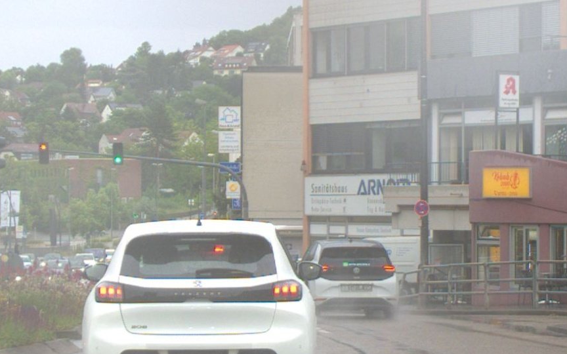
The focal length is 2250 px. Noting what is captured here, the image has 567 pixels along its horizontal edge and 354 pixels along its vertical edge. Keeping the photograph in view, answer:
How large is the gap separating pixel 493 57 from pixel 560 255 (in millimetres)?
19144

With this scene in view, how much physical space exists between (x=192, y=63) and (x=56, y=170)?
1.73m

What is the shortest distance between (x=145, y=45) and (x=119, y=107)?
0.66 metres

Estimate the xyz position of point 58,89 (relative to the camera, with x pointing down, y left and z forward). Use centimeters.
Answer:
(-87, 225, 2243)

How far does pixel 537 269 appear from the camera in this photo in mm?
52615

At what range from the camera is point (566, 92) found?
67684 mm

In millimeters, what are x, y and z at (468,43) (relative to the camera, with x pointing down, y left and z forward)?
(-4681, -6519, 80111)

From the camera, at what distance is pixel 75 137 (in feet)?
73.8

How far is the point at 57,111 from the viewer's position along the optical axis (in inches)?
885

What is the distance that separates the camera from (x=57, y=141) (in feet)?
73.9

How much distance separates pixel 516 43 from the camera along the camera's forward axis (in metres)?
78.1

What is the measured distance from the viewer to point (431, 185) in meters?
70.2

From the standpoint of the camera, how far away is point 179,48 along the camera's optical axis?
73.7ft

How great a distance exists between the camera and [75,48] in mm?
22396

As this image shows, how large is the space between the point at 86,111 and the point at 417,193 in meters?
48.6

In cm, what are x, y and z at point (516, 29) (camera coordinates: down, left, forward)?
(-504, -804, 7810)
